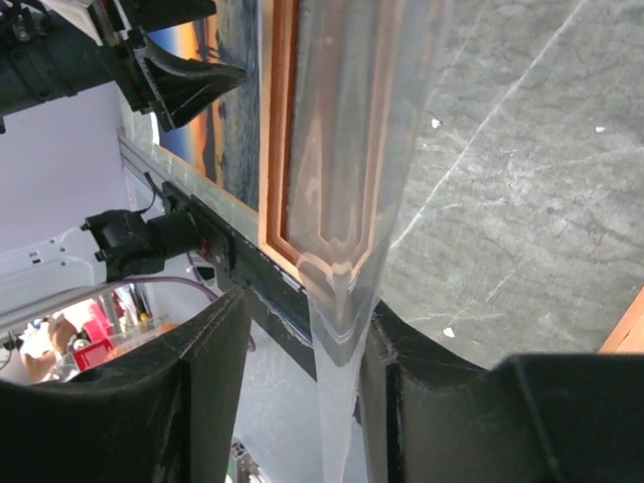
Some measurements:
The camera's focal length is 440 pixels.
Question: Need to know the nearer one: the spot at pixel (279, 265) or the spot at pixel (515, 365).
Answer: The spot at pixel (515, 365)

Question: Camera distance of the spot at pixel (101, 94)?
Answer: 29.2 inches

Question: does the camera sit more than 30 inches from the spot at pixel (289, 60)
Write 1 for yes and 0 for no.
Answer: 0

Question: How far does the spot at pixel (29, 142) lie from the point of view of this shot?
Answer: 27.9 inches

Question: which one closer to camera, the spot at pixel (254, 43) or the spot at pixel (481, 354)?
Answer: The spot at pixel (481, 354)

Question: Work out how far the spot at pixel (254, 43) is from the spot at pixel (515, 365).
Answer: 16.6 inches

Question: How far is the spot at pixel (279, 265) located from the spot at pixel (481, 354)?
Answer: 10.3 inches

